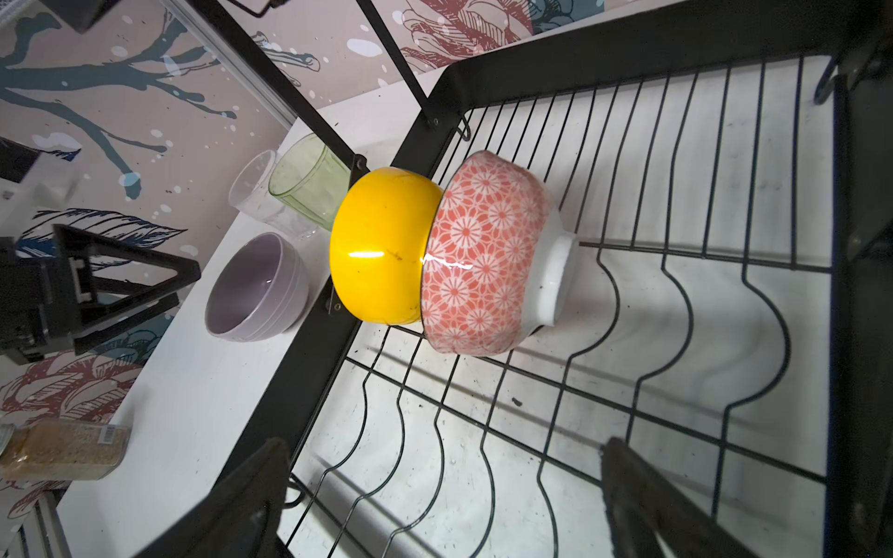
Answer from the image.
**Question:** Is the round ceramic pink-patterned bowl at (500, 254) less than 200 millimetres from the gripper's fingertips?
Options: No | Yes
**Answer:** Yes

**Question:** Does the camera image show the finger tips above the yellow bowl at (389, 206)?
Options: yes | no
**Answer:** no

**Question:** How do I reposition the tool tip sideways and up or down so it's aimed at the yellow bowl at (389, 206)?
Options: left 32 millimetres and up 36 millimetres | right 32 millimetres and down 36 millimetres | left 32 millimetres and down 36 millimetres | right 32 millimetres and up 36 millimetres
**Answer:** left 32 millimetres and up 36 millimetres

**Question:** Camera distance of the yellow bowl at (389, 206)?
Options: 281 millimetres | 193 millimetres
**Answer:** 193 millimetres

